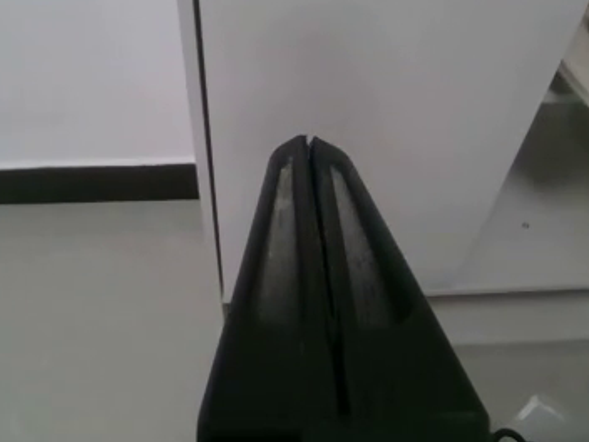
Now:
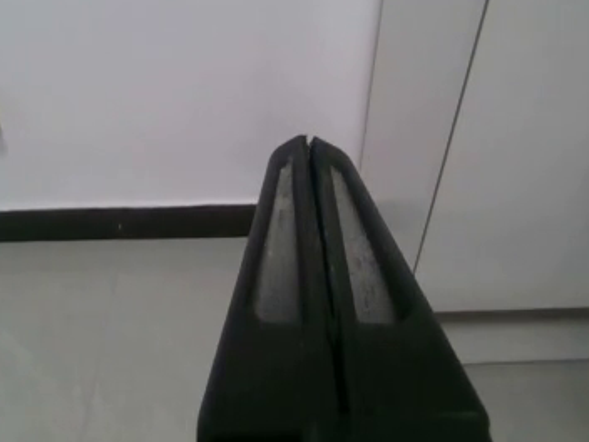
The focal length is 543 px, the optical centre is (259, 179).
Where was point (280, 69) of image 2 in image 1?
[86, 0]
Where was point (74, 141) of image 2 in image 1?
out of view
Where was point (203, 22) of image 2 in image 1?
out of view
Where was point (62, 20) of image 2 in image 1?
out of view
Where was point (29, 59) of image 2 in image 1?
out of view
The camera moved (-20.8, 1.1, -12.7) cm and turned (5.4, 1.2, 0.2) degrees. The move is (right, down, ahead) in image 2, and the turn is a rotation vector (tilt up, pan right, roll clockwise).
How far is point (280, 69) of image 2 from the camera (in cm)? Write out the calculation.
In image 1: (86, 0)
Lens distortion: small
Without the rotation = (86, 0) rotated by (-5.4, -1.2, -0.2) degrees = (78, 55)
Shift in x = 78 − 280 = -202 px
Pixels from centre = 78 − 259 = -181 px
Depth = (focal length × move right − pixels from centre × move ahead) / shift = (543 × (-20.8) − (-181) × (-12.7)) / (-202) = (-11294.4 − 2298.7) / (-202) = -13593.1 / (-202) = 67.3 cm
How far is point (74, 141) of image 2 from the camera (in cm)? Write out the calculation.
In image 1: out of view, so can't triangulate
Estimated depth ≈ 71.6 cm
